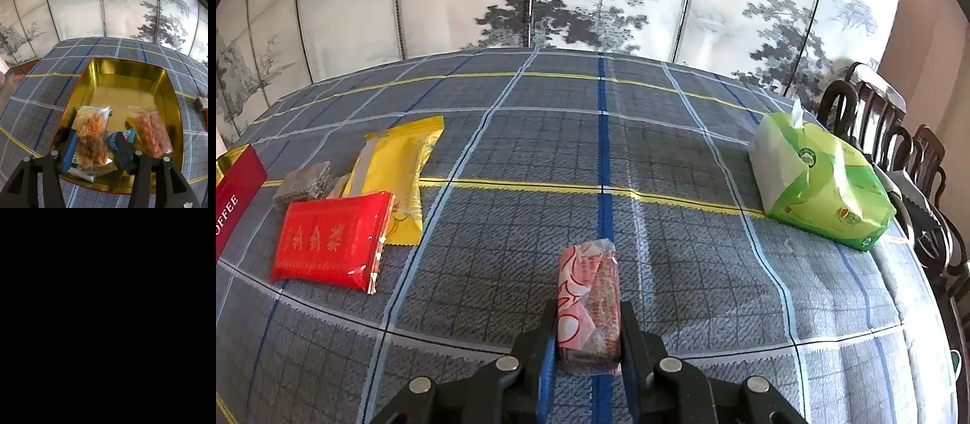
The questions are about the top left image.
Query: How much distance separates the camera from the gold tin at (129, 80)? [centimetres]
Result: 23.1 cm
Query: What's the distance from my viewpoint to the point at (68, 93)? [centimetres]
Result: 21.6 cm
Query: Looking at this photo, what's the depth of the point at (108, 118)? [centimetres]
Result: 17.8 cm
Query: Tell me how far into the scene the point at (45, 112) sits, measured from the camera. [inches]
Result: 7.5 in
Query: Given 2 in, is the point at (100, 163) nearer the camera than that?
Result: no
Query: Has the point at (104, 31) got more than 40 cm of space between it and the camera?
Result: yes
